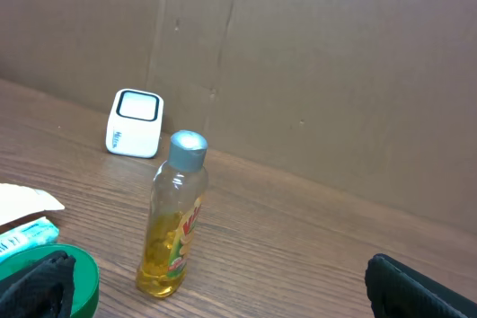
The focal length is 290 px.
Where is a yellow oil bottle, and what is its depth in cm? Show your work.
Location: (174, 220)
Endpoints: (150, 208), (196, 219)
Size in the image = √((196 - 150)² + (219 - 208)²) = 47 px
Physical size ≈ 4.0 cm
Depth = focal length · physical size / size in the image = 290 · 4.0 / 47 = 24.7 cm
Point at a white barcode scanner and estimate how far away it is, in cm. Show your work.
Location: (134, 123)
Endpoints: (108, 118), (161, 127)
Size in the image = √((161 - 108)² + (127 - 118)²) = 54 px
Physical size ≈ 9.0 cm
Depth = focal length · physical size / size in the image = 290 · 9.0 / 54 = 48.3 cm
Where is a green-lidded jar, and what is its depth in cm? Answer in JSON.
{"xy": [86, 285], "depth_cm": 18.8}
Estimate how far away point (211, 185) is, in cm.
50.4
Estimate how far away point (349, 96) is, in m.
0.555
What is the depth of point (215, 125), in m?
0.636
